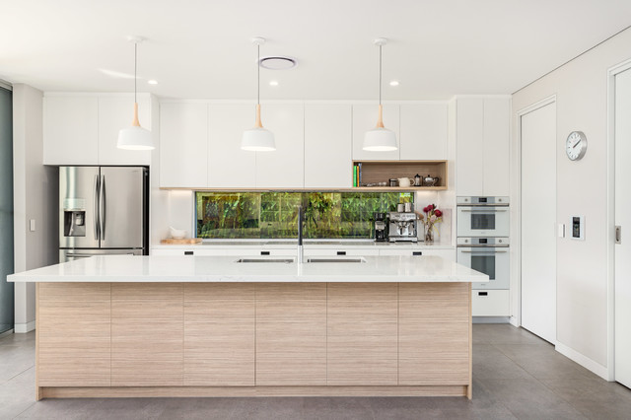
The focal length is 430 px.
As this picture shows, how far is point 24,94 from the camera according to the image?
4.43 meters

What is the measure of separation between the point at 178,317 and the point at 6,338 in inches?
102

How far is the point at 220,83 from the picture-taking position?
440cm

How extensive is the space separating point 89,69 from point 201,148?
144 centimetres

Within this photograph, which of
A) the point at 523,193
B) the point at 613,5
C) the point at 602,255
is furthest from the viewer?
the point at 523,193

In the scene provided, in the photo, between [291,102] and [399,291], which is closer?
[399,291]

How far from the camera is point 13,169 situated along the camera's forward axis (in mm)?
4410

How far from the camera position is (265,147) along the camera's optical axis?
3.08m

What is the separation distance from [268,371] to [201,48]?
2495mm

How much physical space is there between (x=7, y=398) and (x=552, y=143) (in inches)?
190

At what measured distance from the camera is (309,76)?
13.6 ft

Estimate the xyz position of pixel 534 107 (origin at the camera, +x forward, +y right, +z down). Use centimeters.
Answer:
(434, 219, -102)

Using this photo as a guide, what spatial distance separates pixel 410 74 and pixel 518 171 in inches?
66.5

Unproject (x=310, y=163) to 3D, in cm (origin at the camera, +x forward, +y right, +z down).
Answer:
(509, -6, -55)

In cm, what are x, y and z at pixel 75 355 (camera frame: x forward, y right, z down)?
(282, -156, 95)

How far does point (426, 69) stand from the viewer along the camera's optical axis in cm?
396

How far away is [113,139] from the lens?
4.77 m

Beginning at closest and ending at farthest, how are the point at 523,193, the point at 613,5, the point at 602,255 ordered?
the point at 613,5
the point at 602,255
the point at 523,193

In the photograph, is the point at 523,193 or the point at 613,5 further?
the point at 523,193

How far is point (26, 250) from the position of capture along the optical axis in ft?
14.4

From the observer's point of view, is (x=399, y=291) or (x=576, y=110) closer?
(x=399, y=291)

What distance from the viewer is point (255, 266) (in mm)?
2861

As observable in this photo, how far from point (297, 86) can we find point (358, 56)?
3.36ft
